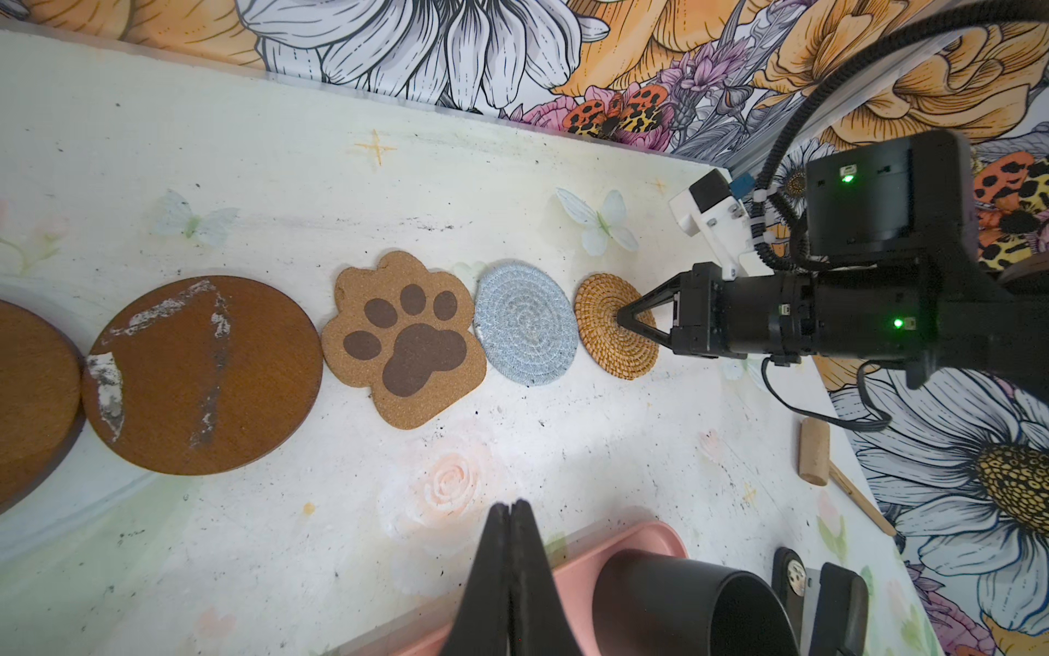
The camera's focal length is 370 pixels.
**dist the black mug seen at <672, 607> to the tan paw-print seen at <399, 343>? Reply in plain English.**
Going straight from the black mug seen at <672, 607> to the tan paw-print seen at <399, 343> covers 0.236 m.

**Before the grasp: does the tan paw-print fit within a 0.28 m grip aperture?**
yep

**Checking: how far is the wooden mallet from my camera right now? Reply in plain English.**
The distance between the camera and the wooden mallet comes out to 0.424 m.

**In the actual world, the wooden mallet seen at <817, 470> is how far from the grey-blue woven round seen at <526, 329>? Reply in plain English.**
The wooden mallet seen at <817, 470> and the grey-blue woven round seen at <526, 329> are 0.387 m apart.

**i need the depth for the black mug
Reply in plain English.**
From the lens, the black mug is about 0.222 m away.

